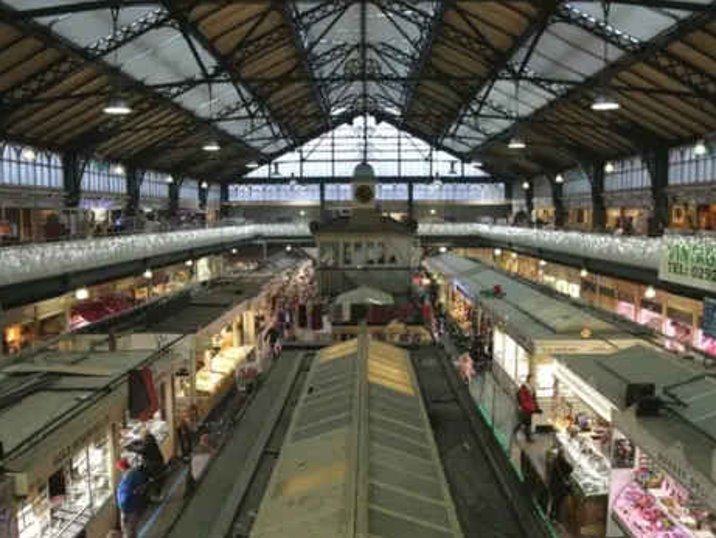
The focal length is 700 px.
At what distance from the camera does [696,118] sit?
24568 millimetres

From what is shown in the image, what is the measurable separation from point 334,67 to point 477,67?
10.6 meters

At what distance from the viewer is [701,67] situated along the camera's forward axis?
2003 cm

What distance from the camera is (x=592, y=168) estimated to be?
38240 millimetres

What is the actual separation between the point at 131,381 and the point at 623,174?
31098 mm

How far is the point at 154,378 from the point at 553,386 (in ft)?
22.0

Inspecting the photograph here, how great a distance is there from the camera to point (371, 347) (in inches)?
313

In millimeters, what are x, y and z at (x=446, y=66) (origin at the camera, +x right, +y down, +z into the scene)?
(4029, -9224, 31791)

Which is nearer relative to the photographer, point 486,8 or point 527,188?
point 486,8

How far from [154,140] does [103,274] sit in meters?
17.3

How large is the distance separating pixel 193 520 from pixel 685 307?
1637 cm

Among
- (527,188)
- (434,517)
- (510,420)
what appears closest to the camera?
(434,517)

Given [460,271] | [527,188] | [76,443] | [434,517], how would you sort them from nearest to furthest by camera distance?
[434,517] → [76,443] → [460,271] → [527,188]

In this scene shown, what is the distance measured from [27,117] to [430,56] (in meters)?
16.8

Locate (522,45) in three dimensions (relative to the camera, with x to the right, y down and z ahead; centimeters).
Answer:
(548, -742, 2325)

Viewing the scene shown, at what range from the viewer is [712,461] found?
5.89 metres

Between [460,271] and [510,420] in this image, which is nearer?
[510,420]

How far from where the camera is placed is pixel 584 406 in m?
11.3

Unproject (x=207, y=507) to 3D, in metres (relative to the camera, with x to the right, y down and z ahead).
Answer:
(-1.06, 1.68, 4.93)

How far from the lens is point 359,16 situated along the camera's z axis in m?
28.7

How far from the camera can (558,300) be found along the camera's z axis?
15.7m

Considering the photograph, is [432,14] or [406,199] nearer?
[432,14]

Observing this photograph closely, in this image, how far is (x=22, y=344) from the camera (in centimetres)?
1861
